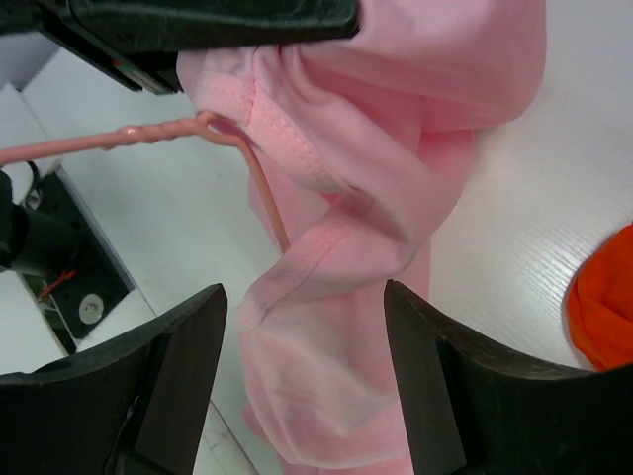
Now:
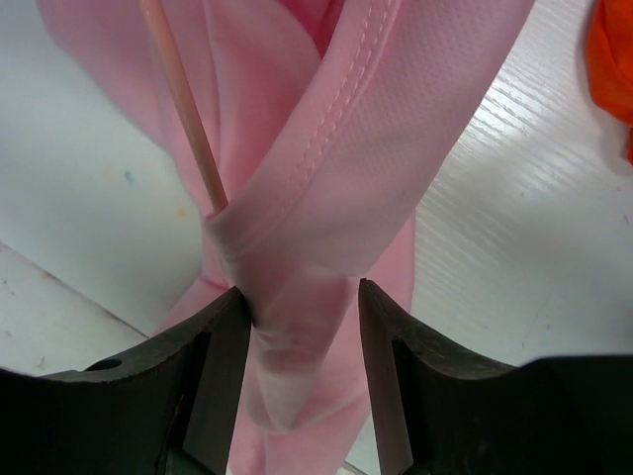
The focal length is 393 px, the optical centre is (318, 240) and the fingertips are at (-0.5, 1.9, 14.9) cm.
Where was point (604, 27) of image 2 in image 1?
[577, 297]
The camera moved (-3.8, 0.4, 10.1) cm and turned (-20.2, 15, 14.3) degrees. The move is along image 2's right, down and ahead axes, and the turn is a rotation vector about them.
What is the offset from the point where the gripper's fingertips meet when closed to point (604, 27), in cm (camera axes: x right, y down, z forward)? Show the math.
Same point in image 1: (577, 297)
Lens distortion: small
Without the rotation = (577, 297) rotated by (20.2, -15, -14.3) degrees = (444, 110)
Shift in x = 444 - 604 = -160 px
Pixels from centre = 444 - 318 = 126 px
Depth = (focal length · move right - pixels from centre · move ahead) / shift = (393 · (-3.8) - 126 · 10.1) / (-160) = (-1493.4 - 1272.6) / (-160) = -2766 / (-160) = 17.3 cm
Right of the camera ≈ 12.8 cm
Down from the camera ≈ -9.6 cm
Offset = (right, down, depth) - fingertips = (12.8, -9.6, 17.3) - (-0.5, 1.9, 14.9) = (13.3, -11.5, 2.4) cm
If I closed now, would that point be between the fingertips? no
